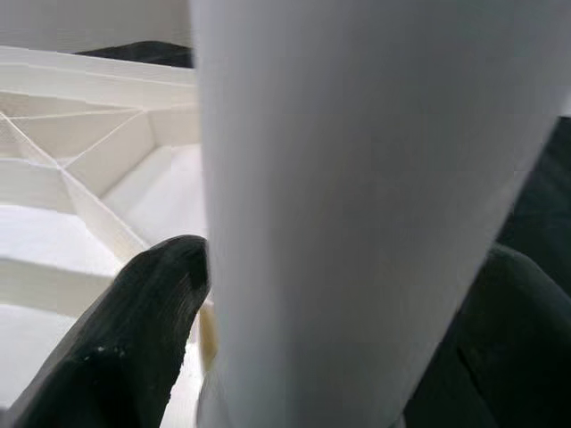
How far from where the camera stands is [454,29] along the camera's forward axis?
1.67 inches

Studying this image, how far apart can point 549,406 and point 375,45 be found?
2.55 inches

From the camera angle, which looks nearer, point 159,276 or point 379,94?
point 379,94

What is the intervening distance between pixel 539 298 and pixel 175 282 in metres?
0.07

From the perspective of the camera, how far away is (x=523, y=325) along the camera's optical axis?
0.220ft

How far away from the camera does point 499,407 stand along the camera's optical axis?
68mm

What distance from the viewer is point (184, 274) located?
7.5cm

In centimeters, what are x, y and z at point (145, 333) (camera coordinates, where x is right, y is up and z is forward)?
(-2.4, -2.1, 6.1)

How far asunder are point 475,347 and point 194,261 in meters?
0.06

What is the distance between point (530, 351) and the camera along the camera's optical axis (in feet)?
0.21

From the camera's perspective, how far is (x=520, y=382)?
0.07m

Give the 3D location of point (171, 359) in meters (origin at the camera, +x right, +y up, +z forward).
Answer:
(-0.021, -0.027, 0.065)

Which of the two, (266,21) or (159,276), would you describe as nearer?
(266,21)

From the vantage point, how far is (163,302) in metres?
0.07

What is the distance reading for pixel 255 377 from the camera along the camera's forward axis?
0.07 meters

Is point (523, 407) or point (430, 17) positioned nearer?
point (430, 17)

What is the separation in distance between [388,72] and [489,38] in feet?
0.05

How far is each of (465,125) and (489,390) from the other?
0.05 m

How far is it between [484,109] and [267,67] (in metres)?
0.03

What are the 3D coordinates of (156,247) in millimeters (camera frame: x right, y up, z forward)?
(-29, -8, 81)

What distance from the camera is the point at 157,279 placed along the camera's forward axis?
0.07 metres
